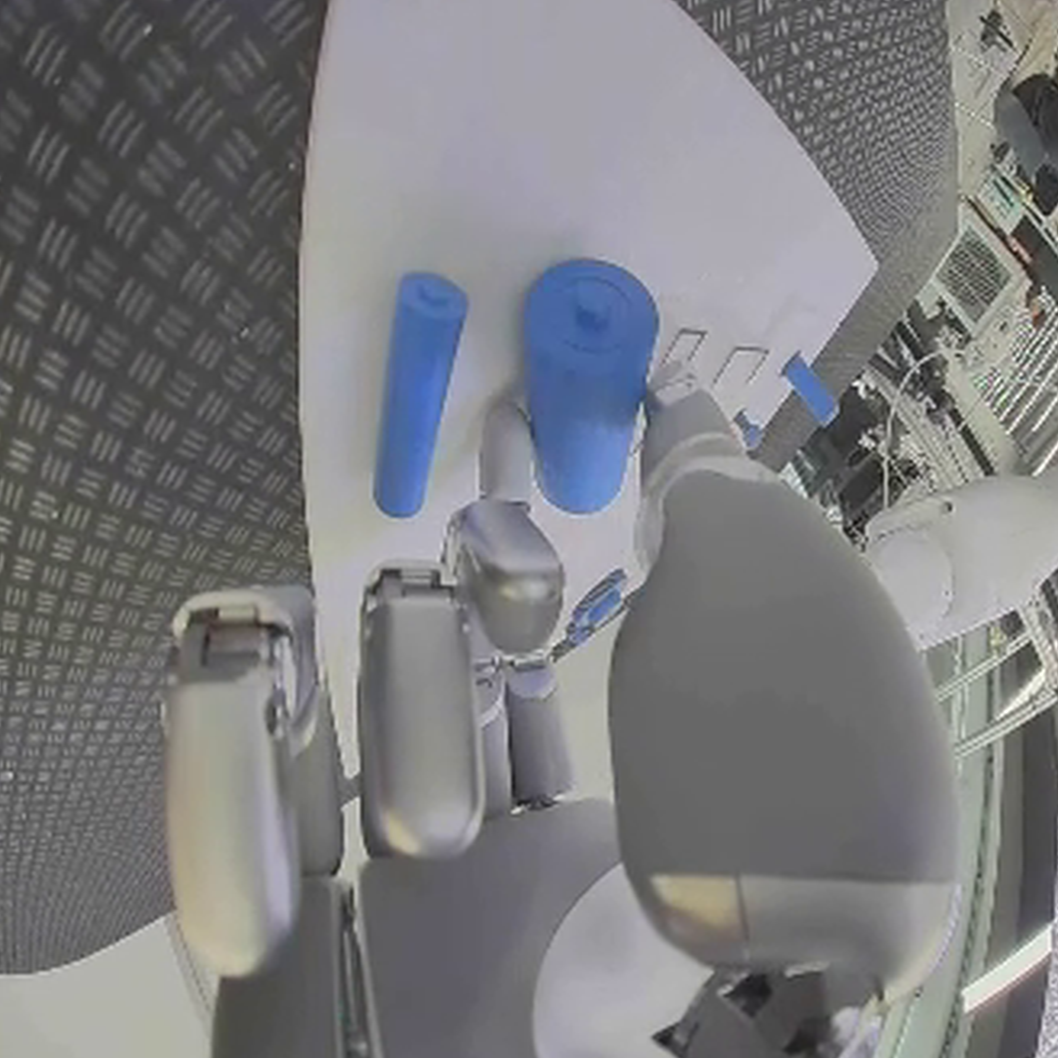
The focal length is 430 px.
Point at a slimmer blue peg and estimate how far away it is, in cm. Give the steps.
Pixel: (416, 393)
Edges: (398, 517), (435, 275)
Size in the image = sqrt((435 - 398)^2 + (517 - 275)^2) = 245 px
Real size ≈ 5.0 cm
Depth = focal length * real size / size in the image = 430 * 5.0 / 245 = 8.8 cm
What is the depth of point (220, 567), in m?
0.098
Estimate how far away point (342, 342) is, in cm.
8.1
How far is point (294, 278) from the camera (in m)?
0.067
